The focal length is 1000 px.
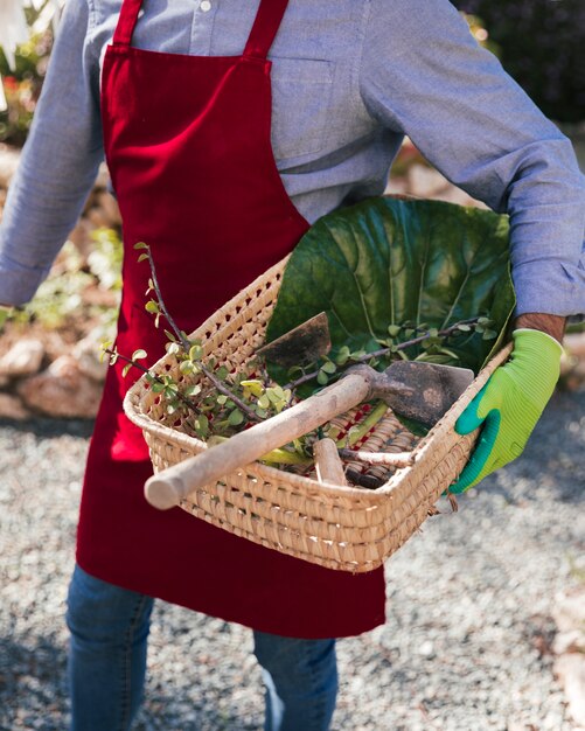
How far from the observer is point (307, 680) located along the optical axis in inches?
66.2

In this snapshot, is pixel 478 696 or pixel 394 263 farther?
pixel 478 696

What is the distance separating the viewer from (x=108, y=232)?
4.14 meters

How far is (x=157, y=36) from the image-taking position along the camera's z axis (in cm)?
148

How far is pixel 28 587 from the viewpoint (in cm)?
278

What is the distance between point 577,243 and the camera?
1354 millimetres

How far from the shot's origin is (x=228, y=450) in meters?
1.04

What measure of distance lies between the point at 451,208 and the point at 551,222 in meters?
0.22

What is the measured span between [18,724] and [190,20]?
1617 mm

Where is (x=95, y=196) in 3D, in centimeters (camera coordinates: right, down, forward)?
(-87, -74, 441)

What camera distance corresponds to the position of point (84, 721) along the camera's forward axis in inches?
71.6

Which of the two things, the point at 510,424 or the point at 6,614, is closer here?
the point at 510,424

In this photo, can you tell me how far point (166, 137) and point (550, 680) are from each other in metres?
1.64

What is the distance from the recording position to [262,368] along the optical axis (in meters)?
1.46

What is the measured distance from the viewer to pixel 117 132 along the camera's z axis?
1515mm

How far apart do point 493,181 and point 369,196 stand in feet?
0.77

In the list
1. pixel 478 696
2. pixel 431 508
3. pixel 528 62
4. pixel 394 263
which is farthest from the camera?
pixel 528 62

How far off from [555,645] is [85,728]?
1.22 m

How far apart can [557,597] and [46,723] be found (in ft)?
4.44

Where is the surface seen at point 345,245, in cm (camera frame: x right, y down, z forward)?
(8, -18, 151)

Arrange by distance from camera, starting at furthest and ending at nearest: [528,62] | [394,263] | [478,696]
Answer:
1. [528,62]
2. [478,696]
3. [394,263]

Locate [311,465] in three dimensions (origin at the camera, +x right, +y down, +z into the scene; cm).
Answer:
(2, 13, 128)

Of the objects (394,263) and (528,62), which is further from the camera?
(528,62)
